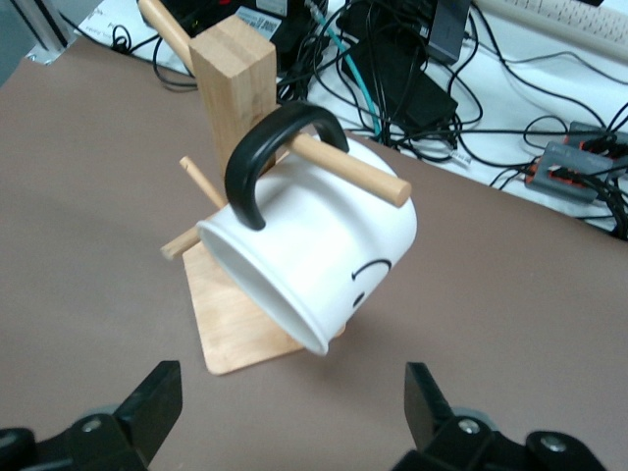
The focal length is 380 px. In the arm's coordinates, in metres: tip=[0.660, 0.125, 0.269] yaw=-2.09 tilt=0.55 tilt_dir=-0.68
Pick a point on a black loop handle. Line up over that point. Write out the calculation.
Black loop handle: at (273, 131)
Going straight down, the gripper lands at: (284, 407)
Offset right in the image ≈ -0.011 m
Offset up in the image ≈ 0.090 m
Image right, in the arm's axes = (cos(yaw), sin(yaw)) = (cos(-2.09), sin(-2.09)) = (-0.496, -0.868)
Image up, in the arm's axes = (-sin(yaw), cos(yaw)) = (0.868, -0.496)
Move = offset right × image right + offset up × image up = -0.011 × (-0.496, -0.868) + 0.090 × (0.868, -0.496) = (0.084, -0.035) m
Goal = tip + move = (0.660, 0.125) + (0.084, -0.035) = (0.744, 0.090) m
Length of the move = √(0.084² + (-0.035)²) = 0.091 m
Lined up already (within 0.02 m)? 0.091 ≥ 0.02, so no
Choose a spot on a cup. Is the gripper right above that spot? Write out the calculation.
Cup: at (310, 259)
Going straight down, the gripper lands at: (284, 407)
Offset right in the image ≈ 0.007 m
Offset up in the image ≈ 0.051 m
Image right, in the arm's axes = (cos(yaw), sin(yaw)) = (cos(-2.09), sin(-2.09)) = (-0.496, -0.868)
Image up, in the arm's axes = (-sin(yaw), cos(yaw)) = (0.868, -0.496)
Move = offset right × image right + offset up × image up = 0.007 × (-0.496, -0.868) + 0.051 × (0.868, -0.496) = (0.041, -0.031) m
Goal = tip + move = (0.660, 0.125) + (0.041, -0.031) = (0.701, 0.094) m
Length of the move = √(0.041² + (-0.031)²) = 0.051 m
Lined up (within 0.02 m)? 0.051 ≥ 0.02, so no
